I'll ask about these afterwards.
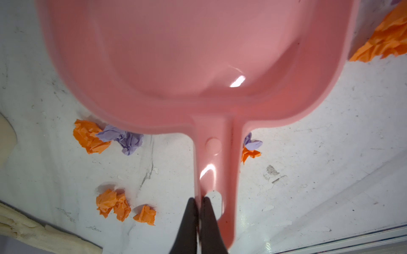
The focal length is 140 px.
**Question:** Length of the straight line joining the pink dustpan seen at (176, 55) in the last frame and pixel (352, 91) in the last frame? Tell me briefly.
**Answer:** Close to 145 mm.

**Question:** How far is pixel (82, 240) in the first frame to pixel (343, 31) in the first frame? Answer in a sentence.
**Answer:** I'd say 481 mm.

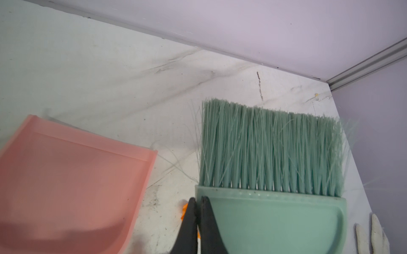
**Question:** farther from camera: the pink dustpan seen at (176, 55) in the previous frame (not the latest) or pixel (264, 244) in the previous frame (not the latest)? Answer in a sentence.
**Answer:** It would be pixel (264, 244) in the previous frame (not the latest).

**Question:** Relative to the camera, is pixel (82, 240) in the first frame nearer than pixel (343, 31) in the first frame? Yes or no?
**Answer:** No.

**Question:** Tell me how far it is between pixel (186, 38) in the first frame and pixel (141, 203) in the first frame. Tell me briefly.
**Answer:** approx 225 mm

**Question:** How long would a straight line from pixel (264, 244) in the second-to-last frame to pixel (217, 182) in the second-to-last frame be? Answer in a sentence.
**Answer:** I get 255 mm.

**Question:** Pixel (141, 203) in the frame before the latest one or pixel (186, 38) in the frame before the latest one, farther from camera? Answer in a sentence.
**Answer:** Pixel (141, 203) in the frame before the latest one is further away.

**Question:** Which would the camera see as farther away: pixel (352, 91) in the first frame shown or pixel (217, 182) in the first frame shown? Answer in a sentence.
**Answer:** The more distant is pixel (352, 91) in the first frame shown.

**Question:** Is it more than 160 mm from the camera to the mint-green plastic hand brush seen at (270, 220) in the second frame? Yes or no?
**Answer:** No.

